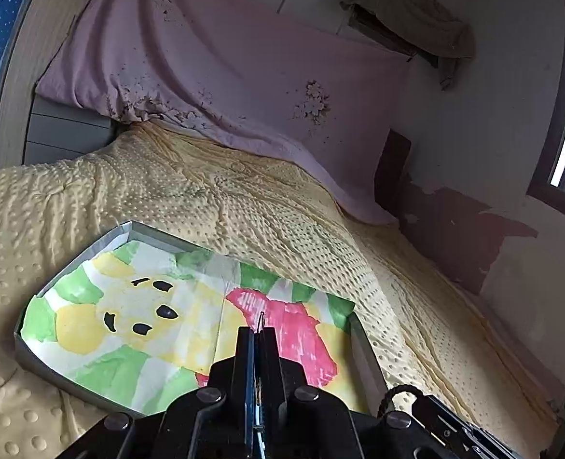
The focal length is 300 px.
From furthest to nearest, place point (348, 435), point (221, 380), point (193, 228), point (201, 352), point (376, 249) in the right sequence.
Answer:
point (376, 249), point (193, 228), point (201, 352), point (221, 380), point (348, 435)

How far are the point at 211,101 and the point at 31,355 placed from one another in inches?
48.74

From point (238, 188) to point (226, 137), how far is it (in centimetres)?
37.4

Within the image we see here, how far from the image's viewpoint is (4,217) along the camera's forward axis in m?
0.25

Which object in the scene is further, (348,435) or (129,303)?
(129,303)

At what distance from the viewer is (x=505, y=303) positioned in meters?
0.84

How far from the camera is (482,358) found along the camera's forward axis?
64.4 centimetres

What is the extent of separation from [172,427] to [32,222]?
370 millimetres

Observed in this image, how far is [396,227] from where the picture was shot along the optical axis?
141.4 centimetres

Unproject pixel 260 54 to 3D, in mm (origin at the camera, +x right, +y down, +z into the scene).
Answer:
(-88, -898, 1325)

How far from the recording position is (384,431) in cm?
6.1

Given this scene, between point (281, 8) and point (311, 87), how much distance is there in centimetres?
50.6

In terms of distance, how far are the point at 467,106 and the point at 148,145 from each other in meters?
1.57

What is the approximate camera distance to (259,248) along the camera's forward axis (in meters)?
0.54

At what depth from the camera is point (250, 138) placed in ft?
3.78

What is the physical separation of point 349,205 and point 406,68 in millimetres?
991

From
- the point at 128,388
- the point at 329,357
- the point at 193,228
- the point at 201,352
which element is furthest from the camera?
the point at 193,228

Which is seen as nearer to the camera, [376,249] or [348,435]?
[348,435]

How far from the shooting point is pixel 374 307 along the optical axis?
0.52 m

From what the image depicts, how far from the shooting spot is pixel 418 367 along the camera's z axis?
20.08 inches

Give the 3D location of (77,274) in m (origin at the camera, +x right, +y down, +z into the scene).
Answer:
(-0.205, 0.041, 0.245)

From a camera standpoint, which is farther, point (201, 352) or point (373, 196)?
point (373, 196)

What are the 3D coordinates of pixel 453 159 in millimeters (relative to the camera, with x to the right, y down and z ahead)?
(895, -385, 1345)
